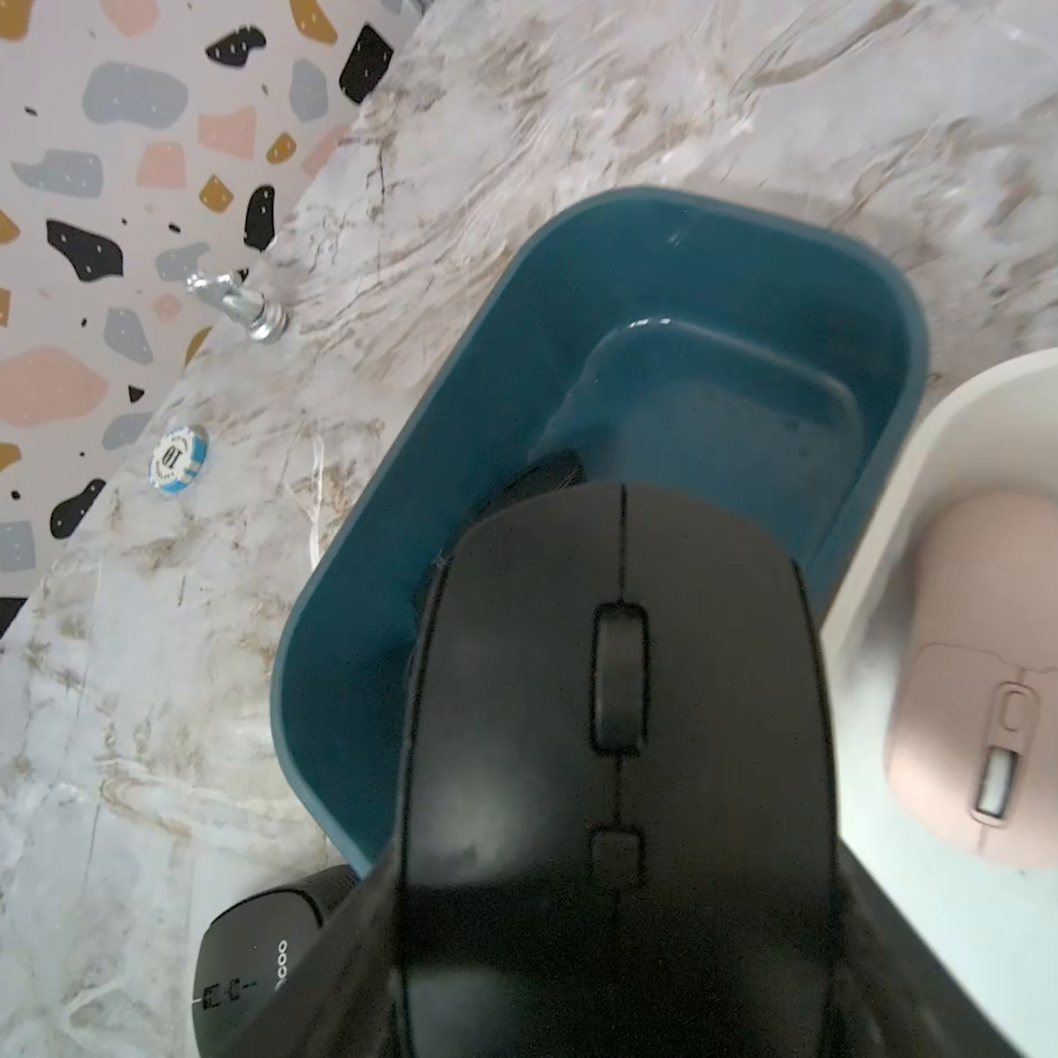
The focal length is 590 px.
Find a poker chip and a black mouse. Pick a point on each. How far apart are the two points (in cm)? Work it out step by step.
Poker chip: at (181, 450), depth ≈ 37.3 cm
Black mouse: at (615, 835), depth ≈ 6.7 cm
Gap across the image ≈ 28.5 cm
Depth gap = 37.3 − 6.7 = 30.6 cm
Total distance = √(gap across the image² + depth gap²) = √(28.5² + 30.6²) = 41.8 cm
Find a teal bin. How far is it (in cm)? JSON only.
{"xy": [692, 339], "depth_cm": 27.0}
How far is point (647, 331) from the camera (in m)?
0.279
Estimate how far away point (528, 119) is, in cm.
36.4
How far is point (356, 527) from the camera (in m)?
0.228
